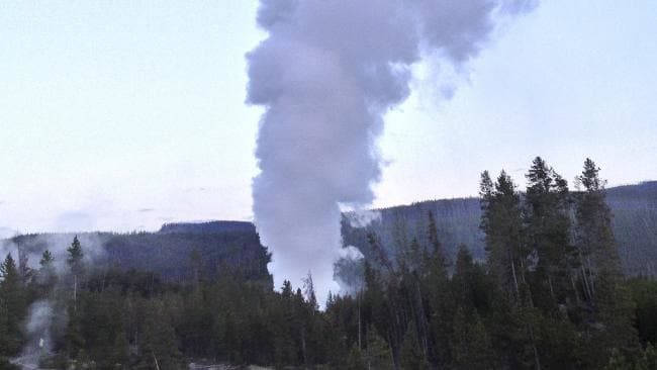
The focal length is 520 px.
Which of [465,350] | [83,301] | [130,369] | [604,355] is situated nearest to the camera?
[604,355]

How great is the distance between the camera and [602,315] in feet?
118

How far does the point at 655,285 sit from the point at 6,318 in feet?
211

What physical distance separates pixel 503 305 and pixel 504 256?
39.7 ft

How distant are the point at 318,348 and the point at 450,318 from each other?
795 inches

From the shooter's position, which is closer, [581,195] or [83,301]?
[581,195]

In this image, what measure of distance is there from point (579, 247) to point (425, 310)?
23029mm

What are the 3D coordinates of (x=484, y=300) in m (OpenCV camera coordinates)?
(17.27, 12.80, 57.88)

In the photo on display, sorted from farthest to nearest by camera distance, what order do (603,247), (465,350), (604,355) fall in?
(603,247)
(465,350)
(604,355)

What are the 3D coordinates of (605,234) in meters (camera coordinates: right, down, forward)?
(29.97, 5.30, 56.53)

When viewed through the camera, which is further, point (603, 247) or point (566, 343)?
point (603, 247)

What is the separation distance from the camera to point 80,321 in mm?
74000

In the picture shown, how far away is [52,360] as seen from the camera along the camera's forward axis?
218ft

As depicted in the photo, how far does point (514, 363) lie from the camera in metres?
43.5

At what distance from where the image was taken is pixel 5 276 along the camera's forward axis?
68.1 m

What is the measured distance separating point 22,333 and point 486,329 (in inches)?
2310

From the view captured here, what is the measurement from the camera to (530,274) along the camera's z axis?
56188 mm

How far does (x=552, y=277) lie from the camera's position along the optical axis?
55531 mm

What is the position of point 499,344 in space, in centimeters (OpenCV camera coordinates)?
(1437, 1336, 4391)

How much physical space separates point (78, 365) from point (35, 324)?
18.4 m

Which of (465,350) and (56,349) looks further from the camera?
(56,349)

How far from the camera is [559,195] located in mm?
60938

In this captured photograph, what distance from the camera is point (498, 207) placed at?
185ft
